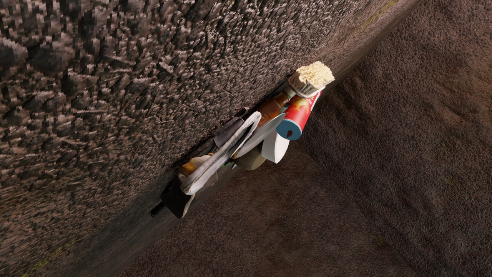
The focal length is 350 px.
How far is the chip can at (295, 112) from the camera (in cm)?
111.5
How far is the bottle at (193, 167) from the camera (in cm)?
90.7
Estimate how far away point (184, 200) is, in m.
0.99
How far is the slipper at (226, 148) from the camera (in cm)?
83.7
